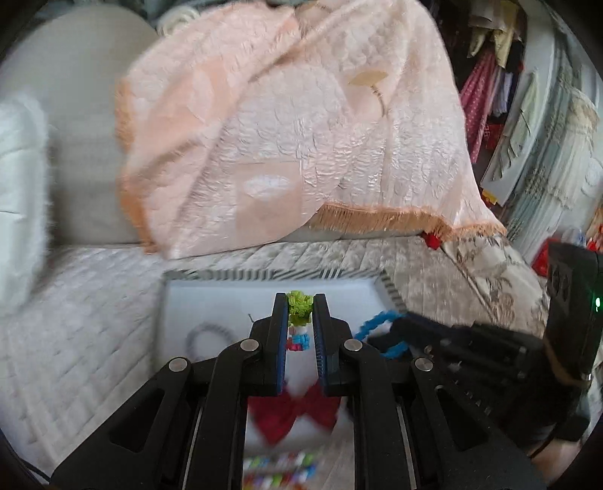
The spot at (115, 259) sits 30.8 centimetres from the camera.
Measured point to point, the spot at (260, 49) and the spot at (353, 284) are 40.4 centimetres apart.
The distance from the camera to the spot at (353, 284) is 36.5 centimetres.
Weighing the spot at (226, 249) against the spot at (153, 306) for camera distance, the nearer is the spot at (153, 306).
Of the two, the spot at (288, 432) and the spot at (272, 91), the farther is the spot at (272, 91).
The camera sees the spot at (260, 49) at a depth of 25.5 centimetres.
